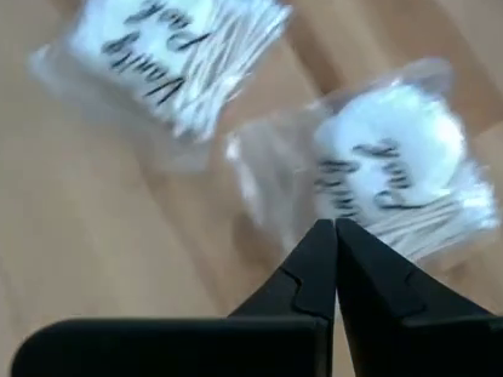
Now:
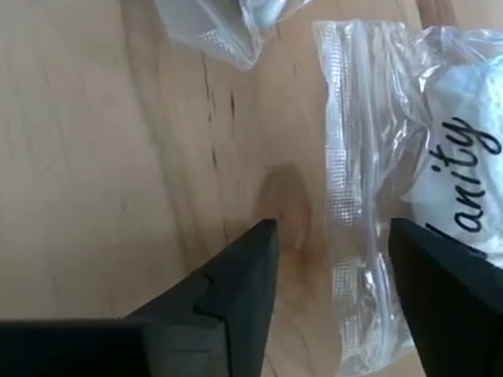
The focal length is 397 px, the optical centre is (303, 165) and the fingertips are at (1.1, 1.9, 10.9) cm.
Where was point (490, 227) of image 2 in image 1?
[367, 217]
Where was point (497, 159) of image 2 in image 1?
[356, 174]
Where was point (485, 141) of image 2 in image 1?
[341, 167]
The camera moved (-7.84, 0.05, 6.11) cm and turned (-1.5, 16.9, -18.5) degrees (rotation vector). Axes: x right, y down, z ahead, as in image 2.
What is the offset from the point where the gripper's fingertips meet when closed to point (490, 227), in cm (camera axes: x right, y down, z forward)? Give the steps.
Match in image 1: (367, 217)
Lens distortion: small
Without the rotation = (367, 217) rotated by (1.5, -16.9, 18.5) degrees = (233, 205)
Parallax in x = 233 - 490 = -257 px
Pixels from centre = 233 - 303 = -70 px
Depth = (focal length * move right - pixels from centre * move ahead) / parallax = (397 * (-7.84) - (-70) * 6.11) / (-257) = (-3112.48 - (-427.7)) / (-257) = -2684.78 / (-257) = 10.4 cm
Right of the camera = (x - centre x) * depth / focal length = (490 - 303) * 10.4 / 397 = 4.9 cm
Down from the camera = (y - centre y) * depth / focal length = (227 - 165) * 10.4 / 397 = 1.6 cm
Offset = (right, down, depth) - fingertips = (4.9, 1.6, 10.4) - (1.1, 1.9, 10.9) = (3.8, -0.3, -0.5) cm
If I closed now, would that point be between the fingertips? maybe
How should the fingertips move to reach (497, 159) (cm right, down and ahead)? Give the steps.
Match in image 1: (356, 174)
Lens distortion: small
Without the rotation = (356, 174) rotated by (1.5, -16.9, 18.5) degrees = (236, 161)
Parallax in x = 236 - 497 = -261 px
Pixels from centre = 236 - 303 = -67 px
Depth = (focal length * move right - pixels from centre * move ahead) / parallax = (397 * (-7.84) - (-67) * 6.11) / (-261) = (-3112.48 - (-409.37)) / (-261) = -2703.11 / (-261) = 10.4 cm
Right of the camera = (x - centre x) * depth / focal length = (497 - 303) * 10.4 / 397 = 5.1 cm
Down from the camera = (y - centre y) * depth / focal length = (159 - 165) * 10.4 / 397 = -0.2 cm
Offset = (right, down, depth) - fingertips = (5.1, -0.2, 10.4) - (1.1, 1.9, 10.9) = (4.0, -2.1, -0.5) cm
If I closed now, would that point be between the fingertips? no
